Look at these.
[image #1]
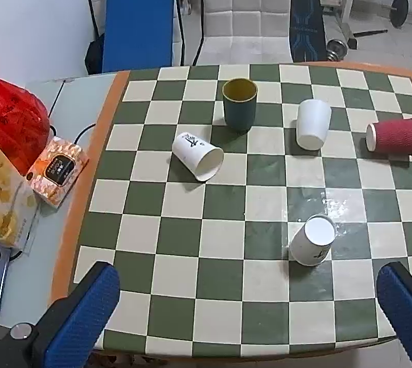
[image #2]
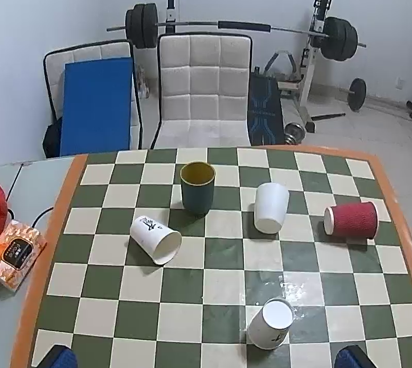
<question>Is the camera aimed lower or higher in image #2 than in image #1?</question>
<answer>Higher.</answer>
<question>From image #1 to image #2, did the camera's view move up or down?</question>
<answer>Up.</answer>
